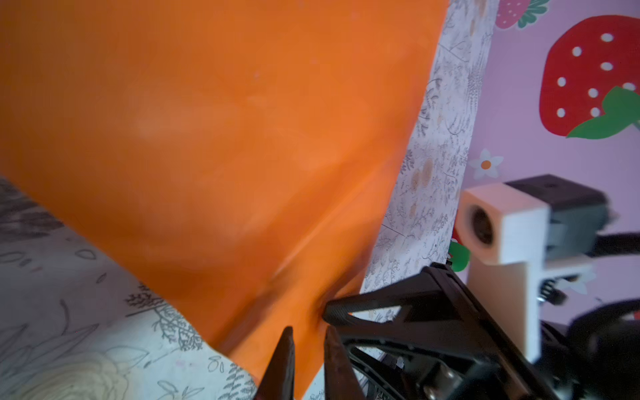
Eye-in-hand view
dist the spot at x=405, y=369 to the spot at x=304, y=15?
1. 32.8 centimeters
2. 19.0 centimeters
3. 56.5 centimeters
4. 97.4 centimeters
2.

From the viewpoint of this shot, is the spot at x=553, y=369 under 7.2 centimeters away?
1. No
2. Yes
1.

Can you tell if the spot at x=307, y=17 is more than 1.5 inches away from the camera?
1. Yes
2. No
1.

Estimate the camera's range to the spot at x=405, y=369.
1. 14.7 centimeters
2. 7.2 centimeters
1.

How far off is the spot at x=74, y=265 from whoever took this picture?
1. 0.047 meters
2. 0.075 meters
2.

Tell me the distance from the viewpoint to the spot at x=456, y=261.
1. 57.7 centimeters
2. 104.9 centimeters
1.

